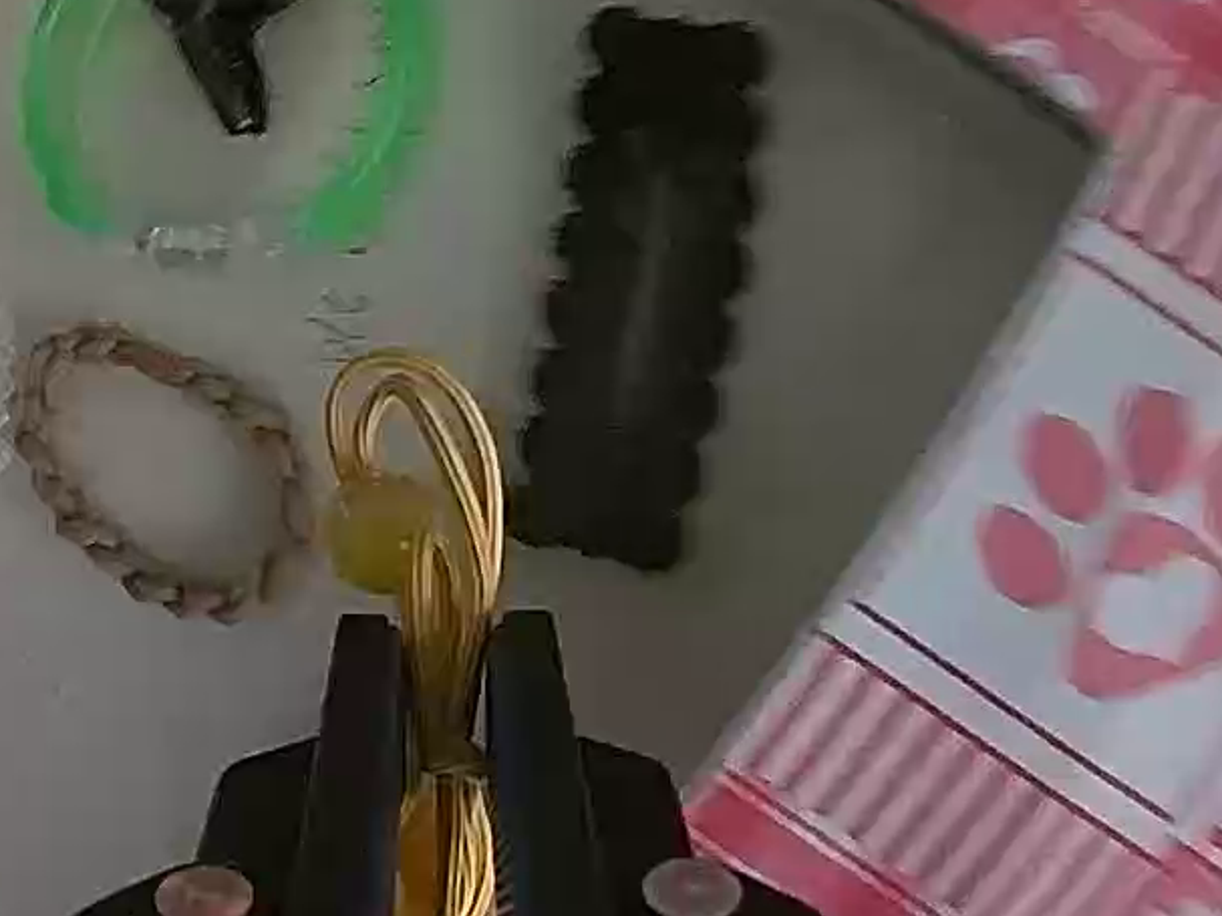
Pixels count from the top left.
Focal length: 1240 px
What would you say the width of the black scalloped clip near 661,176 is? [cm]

2.7 centimeters, roughly.

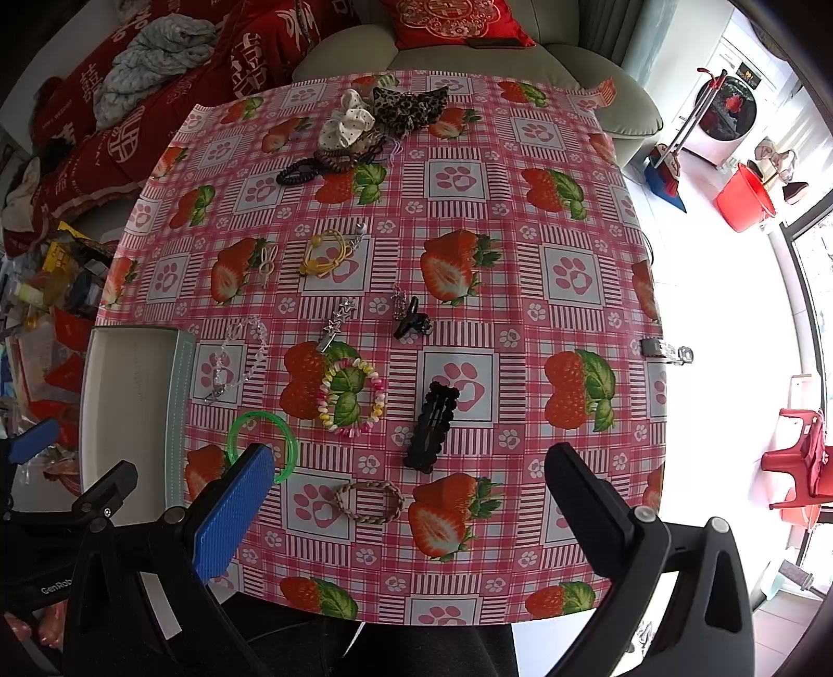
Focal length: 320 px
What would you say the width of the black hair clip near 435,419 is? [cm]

2.8 centimeters, roughly.

